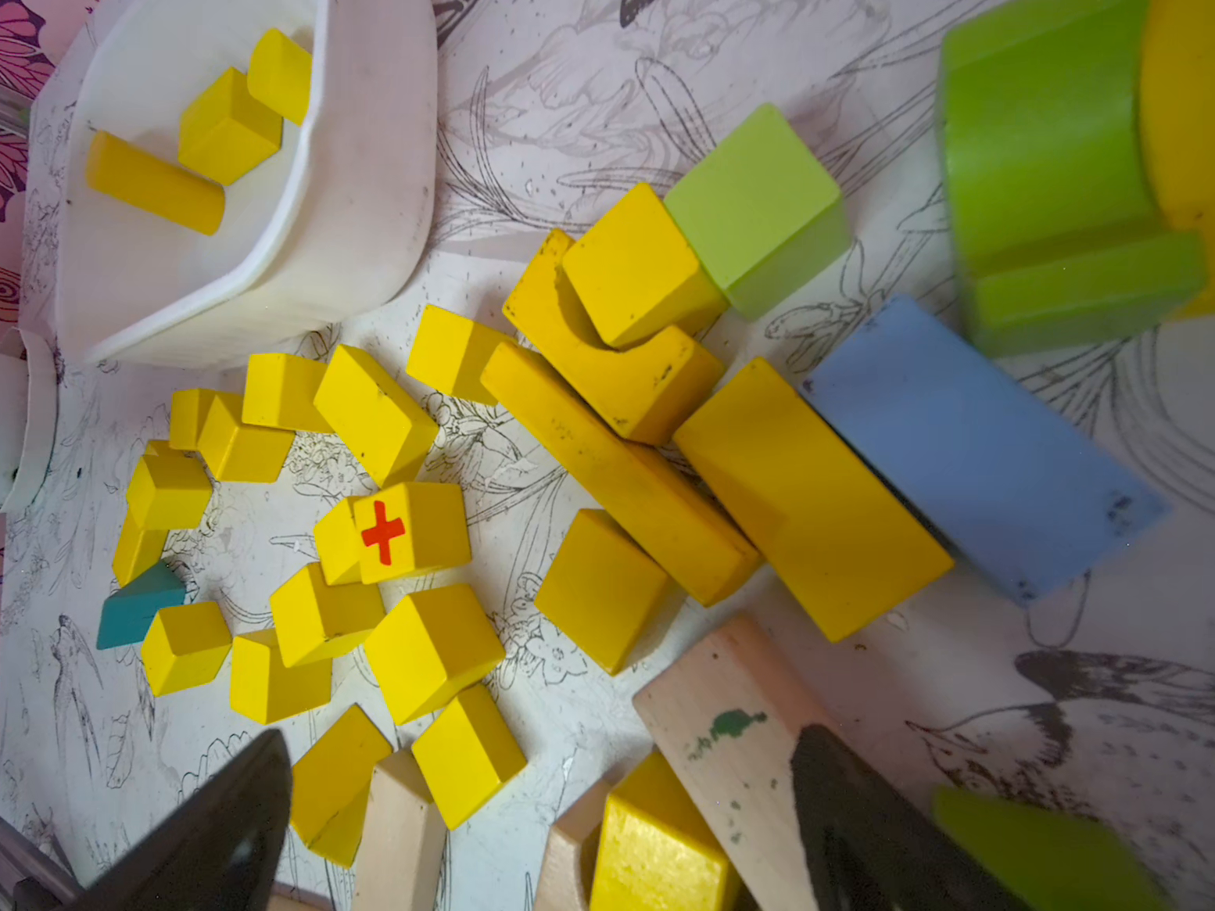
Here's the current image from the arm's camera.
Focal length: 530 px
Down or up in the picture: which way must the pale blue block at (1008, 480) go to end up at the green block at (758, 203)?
up
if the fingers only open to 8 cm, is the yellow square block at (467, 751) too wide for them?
No
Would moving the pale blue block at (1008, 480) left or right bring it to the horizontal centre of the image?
left
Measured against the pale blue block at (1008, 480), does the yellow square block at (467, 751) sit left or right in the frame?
left
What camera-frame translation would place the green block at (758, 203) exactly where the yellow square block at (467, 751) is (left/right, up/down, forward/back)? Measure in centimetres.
left 7.5 / down 14.6 / forward 5.5
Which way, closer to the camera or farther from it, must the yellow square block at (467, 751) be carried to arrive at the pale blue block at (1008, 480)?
closer
